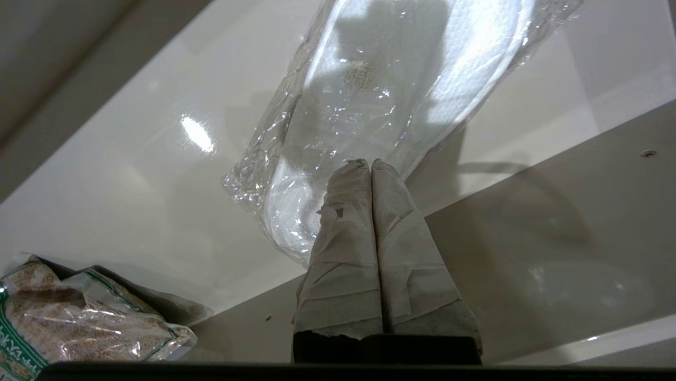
Question: Depth reading at the spot at pixel (106, 82)?
A) 247 millimetres B) 117 millimetres
Answer: A

Question: Compare the depth of the spot at pixel (632, 302) and the spot at pixel (617, 17). Which is farther?
A) the spot at pixel (617, 17) B) the spot at pixel (632, 302)
Answer: A

Question: Tell me by how much the spot at pixel (243, 217) is farther from the camera than the spot at pixel (287, 176).
A) 95 millimetres B) 155 millimetres C) 58 millimetres
Answer: C

